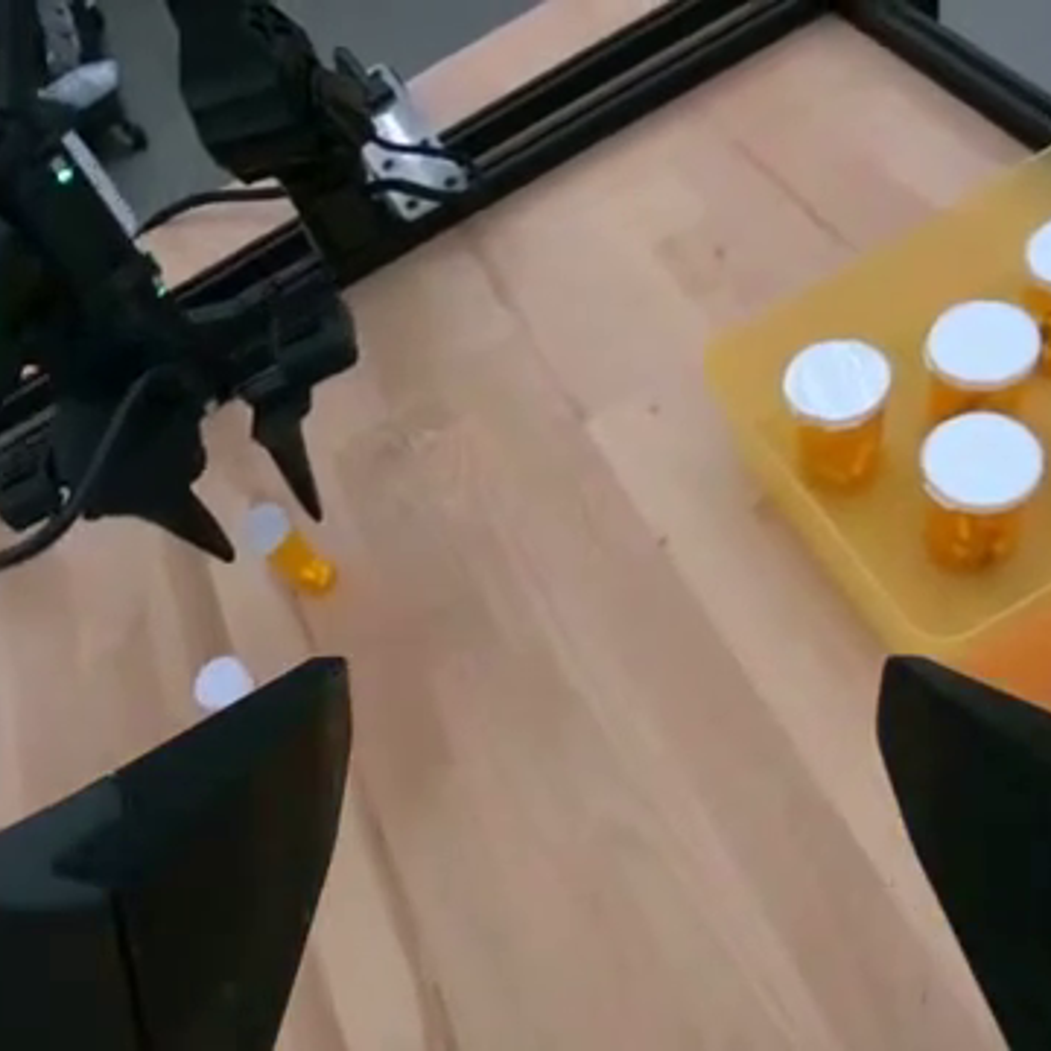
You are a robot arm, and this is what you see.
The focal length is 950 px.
Q1. What is the true length of the translucent orange bottle seen at <839, 380>, not its size in pixels?
A1. Roughly 7.1 cm

Q2. Set the gripper width for the translucent orange bottle seen at <839, 380>: how wide is it?
A2. Roughly 3.8 cm

Q3. Estimate the distance from the camera to the translucent orange bottle seen at <839, 380>.
A3. Roughly 41.6 cm

